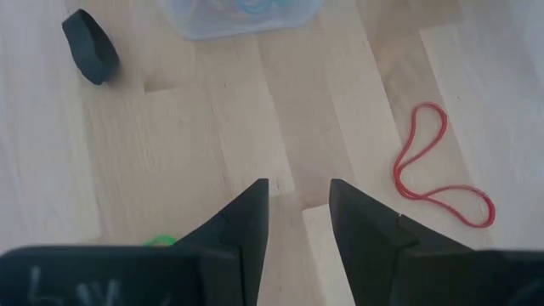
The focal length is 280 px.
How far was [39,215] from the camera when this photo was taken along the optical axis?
187mm

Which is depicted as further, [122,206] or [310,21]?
[310,21]

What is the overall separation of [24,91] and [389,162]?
0.919 feet

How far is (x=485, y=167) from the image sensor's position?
224mm

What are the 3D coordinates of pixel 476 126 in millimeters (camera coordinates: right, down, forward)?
(173, -23, 230)

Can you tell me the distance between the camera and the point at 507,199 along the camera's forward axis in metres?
0.221

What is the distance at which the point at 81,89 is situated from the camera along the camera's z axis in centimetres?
20.5

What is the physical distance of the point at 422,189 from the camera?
21.6 cm

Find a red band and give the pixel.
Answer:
[398,174]

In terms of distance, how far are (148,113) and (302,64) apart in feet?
0.414

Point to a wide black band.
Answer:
(89, 58)

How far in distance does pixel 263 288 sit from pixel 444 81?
0.734 ft

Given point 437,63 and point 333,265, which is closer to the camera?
point 333,265

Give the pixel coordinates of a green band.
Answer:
(156, 240)

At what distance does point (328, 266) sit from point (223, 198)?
0.091 meters

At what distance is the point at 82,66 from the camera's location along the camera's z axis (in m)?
0.190

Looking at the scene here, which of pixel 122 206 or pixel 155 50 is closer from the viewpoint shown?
pixel 122 206

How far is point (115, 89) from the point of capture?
207 mm

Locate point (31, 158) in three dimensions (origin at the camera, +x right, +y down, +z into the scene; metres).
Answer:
(-0.170, 0.004, 0.193)

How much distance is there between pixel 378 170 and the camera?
215mm
